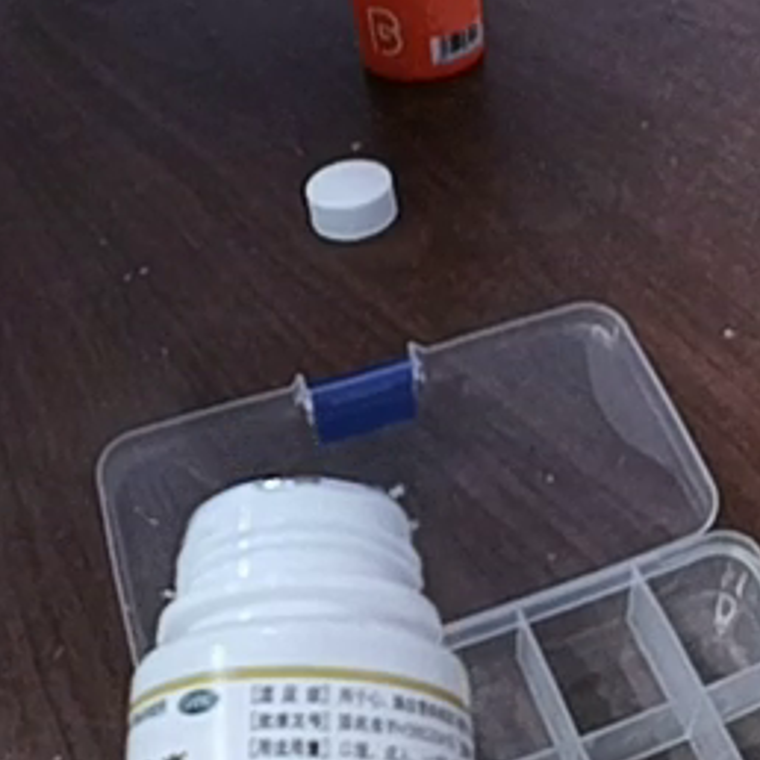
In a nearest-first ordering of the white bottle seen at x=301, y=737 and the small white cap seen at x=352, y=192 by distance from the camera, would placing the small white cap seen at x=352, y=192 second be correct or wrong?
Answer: Correct.
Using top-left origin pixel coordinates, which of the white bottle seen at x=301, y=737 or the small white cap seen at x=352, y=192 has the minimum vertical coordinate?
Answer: The small white cap.
